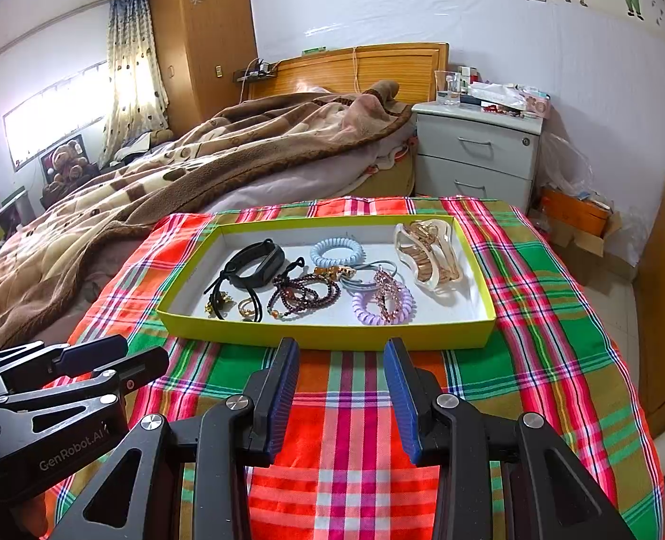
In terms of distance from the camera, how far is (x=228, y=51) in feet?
5.085

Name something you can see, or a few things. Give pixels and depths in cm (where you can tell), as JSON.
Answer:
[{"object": "purple coil tie", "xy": [360, 308]}, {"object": "black band", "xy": [254, 259]}, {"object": "yellow-green tray", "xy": [323, 334], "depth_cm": 20.3}, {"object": "pale blue coil tie", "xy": [337, 251]}]

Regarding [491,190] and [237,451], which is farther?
[491,190]

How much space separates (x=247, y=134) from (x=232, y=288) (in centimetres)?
92.0

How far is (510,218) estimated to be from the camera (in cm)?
34.0

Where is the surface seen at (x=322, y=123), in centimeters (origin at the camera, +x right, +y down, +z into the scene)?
(-3.9, -55.3, 101.0)

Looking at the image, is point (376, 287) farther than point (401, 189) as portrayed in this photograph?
No

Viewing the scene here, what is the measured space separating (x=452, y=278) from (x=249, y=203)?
1.547 ft

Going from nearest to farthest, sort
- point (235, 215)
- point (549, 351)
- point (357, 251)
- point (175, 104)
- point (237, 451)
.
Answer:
1. point (237, 451)
2. point (549, 351)
3. point (357, 251)
4. point (235, 215)
5. point (175, 104)

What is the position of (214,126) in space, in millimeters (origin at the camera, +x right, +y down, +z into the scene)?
(-576, -699, 1217)

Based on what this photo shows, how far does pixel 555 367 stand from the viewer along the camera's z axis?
16.9 cm

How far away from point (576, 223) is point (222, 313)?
1125 millimetres

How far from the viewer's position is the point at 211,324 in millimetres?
213

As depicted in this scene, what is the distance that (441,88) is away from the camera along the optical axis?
29.61 inches

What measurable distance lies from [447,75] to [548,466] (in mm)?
986

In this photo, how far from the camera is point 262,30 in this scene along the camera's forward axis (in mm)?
1562

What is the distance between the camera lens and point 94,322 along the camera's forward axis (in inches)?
10.40

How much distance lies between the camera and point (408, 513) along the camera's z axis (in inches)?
4.63
